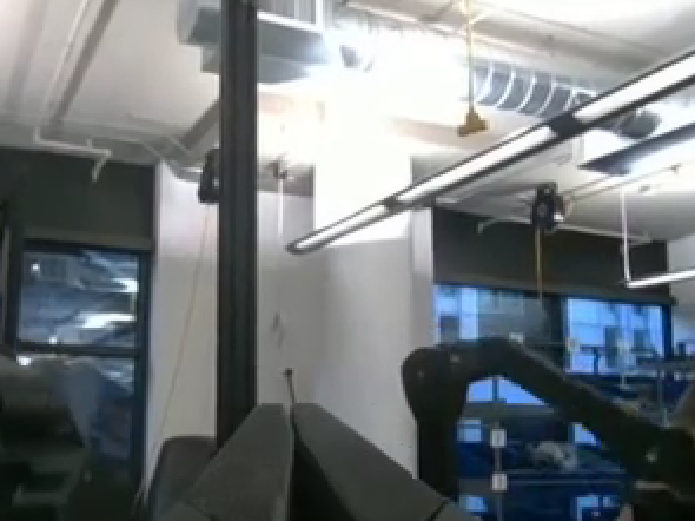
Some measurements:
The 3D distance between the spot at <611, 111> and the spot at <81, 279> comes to 327 cm.
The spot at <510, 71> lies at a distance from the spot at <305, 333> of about 196 cm.
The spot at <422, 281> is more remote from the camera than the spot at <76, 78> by 96 cm.
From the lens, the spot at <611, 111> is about 279 cm away.
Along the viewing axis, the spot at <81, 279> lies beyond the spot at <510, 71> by 124 cm.
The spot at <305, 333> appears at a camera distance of 464 cm.
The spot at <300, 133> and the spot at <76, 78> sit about 126 cm from each other.
